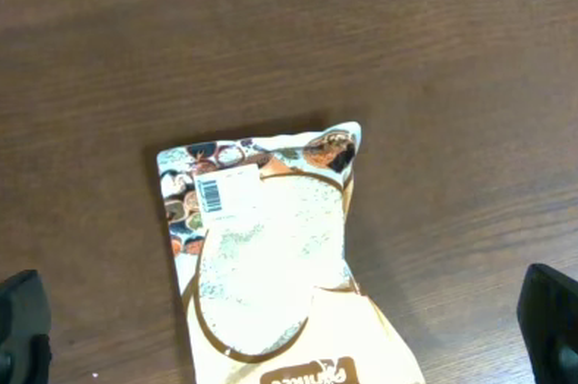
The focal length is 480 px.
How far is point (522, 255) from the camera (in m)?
0.39
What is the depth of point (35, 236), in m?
0.35
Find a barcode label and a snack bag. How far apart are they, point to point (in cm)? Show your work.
Barcode label: at (229, 188), depth ≈ 35.7 cm
Snack bag: at (288, 329), depth ≈ 34.1 cm
Difference in the image plane ≈ 10.8 cm
Depth difference = 35.7 - 34.1 = 1.6 cm
Distance = √(difference in the image plane² + depth difference²) = √(10.8² + 1.6²) = 10.9 cm
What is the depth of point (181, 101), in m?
0.38
